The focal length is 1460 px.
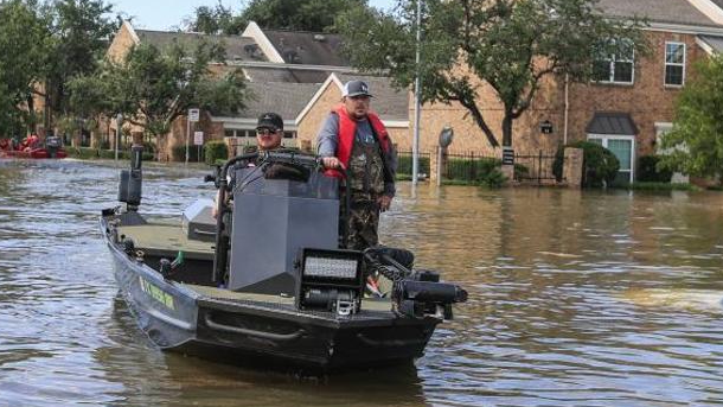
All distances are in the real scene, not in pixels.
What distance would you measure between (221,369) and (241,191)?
1.33 m

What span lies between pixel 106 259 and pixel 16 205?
12090mm

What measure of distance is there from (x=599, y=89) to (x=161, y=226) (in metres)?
42.4

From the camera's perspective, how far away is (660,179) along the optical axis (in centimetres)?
5631

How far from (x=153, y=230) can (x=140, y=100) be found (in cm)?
6540

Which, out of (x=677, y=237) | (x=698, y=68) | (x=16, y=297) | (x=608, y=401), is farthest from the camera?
(x=698, y=68)

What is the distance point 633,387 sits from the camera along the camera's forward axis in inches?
416

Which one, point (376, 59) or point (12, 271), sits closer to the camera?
point (12, 271)

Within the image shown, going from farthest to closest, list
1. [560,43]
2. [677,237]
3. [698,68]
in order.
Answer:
[560,43], [698,68], [677,237]

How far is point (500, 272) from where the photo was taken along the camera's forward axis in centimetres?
1900

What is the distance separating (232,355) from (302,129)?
212ft

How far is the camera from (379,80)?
79.7 m

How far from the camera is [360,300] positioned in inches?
382

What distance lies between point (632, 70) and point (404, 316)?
49398mm

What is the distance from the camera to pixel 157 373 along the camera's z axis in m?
10.7

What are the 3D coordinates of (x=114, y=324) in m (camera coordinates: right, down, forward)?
(-2.22, 1.09, 13.15)

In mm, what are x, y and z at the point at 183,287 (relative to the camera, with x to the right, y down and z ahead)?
(-1285, 606, 10519)

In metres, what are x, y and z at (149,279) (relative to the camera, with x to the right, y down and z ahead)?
(-1.63, 0.58, 11.24)

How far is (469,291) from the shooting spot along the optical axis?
54.8 ft

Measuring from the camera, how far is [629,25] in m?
55.1

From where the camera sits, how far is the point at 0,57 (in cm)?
6425

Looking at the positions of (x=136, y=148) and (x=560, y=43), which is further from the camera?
(x=560, y=43)
